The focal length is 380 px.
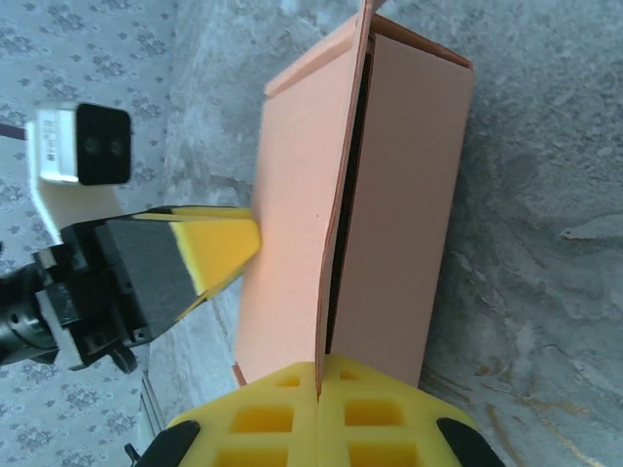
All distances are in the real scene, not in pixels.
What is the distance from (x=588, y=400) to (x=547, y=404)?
0.037 feet

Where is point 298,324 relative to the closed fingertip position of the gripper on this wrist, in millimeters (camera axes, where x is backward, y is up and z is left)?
(-32, 6, 6)

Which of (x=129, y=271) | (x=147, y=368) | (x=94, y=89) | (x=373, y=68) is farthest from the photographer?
(x=147, y=368)

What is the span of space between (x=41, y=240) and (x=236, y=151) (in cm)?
46.7

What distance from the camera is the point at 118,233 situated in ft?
0.58

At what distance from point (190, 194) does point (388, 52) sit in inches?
16.38

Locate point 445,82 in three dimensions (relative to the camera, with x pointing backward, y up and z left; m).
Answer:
(-0.107, 0.043, -0.038)

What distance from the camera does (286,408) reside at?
7.0 cm

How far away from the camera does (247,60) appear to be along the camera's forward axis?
333 millimetres

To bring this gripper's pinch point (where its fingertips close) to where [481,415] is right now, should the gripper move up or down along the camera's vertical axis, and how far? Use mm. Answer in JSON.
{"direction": "down", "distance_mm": 26}

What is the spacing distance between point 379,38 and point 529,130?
0.06 meters

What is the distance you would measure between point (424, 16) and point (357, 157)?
3.85 inches

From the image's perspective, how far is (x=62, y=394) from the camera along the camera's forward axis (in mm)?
647

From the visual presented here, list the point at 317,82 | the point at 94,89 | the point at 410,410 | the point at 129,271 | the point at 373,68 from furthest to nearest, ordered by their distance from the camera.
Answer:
the point at 94,89 > the point at 129,271 > the point at 317,82 > the point at 373,68 > the point at 410,410

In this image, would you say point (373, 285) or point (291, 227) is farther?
point (291, 227)

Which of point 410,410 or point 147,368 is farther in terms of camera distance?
point 147,368

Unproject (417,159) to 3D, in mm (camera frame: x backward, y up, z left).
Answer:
(-109, 21, -30)

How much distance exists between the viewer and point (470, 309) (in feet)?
0.43

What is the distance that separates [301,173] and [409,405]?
3.51 inches

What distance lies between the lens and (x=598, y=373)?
0.10 metres

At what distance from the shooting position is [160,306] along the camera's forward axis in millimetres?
177

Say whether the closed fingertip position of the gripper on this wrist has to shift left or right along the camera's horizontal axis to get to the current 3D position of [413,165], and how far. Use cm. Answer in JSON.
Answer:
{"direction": "right", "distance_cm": 2.8}

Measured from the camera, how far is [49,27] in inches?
23.79

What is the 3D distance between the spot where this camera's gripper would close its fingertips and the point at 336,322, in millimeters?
18

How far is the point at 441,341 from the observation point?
142mm

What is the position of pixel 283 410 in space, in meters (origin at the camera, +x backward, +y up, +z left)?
(-0.071, -0.033, 0.005)

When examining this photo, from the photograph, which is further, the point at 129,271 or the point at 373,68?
the point at 129,271
